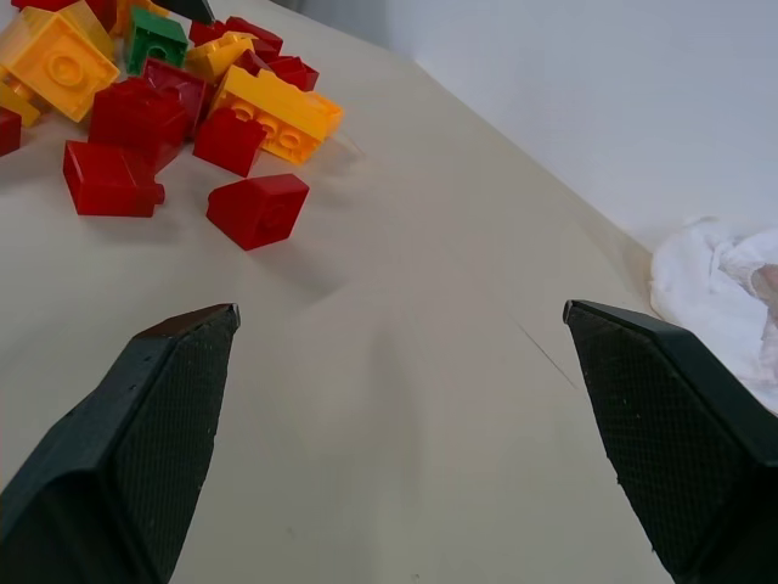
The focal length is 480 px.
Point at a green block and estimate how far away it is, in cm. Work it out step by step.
Location: (158, 37)
Endpoints: (125, 40), (187, 40)
Size in pixels = 187 - 125 = 62 px
True size ~ 3.4 cm
Depth = focal length * true size / size in pixels = 480 * 3.4 / 62 = 26.3 cm
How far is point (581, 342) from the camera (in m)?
0.096
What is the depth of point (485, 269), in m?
0.329
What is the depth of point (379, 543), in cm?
14.4
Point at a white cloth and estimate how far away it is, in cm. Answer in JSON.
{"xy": [703, 268], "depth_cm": 43.8}
